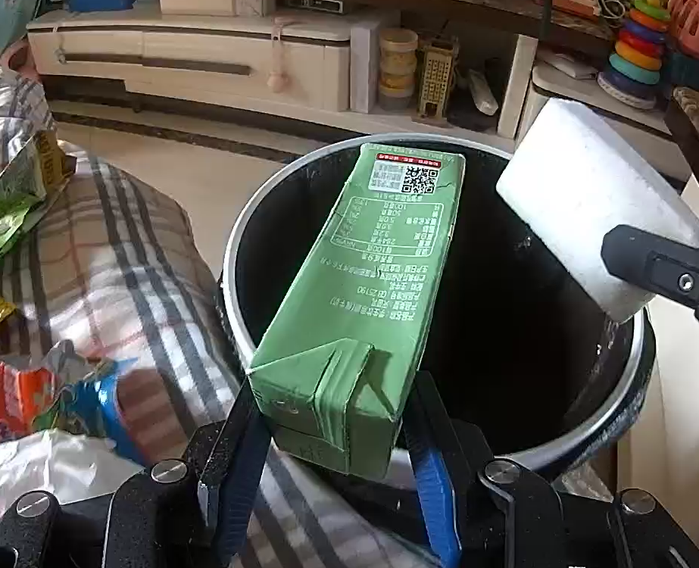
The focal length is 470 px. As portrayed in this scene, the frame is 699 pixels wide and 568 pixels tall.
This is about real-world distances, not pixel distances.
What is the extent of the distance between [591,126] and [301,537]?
0.18 meters

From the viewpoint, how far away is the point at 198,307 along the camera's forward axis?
0.22m

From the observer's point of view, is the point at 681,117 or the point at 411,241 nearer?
the point at 411,241

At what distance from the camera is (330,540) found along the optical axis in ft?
0.47

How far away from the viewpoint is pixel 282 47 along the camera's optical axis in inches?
38.37

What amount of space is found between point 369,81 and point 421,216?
99.9 cm

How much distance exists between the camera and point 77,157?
0.971ft

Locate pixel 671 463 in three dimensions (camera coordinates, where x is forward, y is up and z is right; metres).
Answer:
(0.515, -0.259, 0.460)

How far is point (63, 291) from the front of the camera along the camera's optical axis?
0.21m

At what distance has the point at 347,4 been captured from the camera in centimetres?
99.1

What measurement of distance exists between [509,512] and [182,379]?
150 mm

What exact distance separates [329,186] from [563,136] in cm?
14.5

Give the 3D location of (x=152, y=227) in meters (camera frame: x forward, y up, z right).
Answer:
(0.274, 0.035, -0.124)

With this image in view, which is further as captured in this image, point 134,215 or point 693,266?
point 134,215

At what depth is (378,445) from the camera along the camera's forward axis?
0.09m

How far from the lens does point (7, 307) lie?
0.607 feet
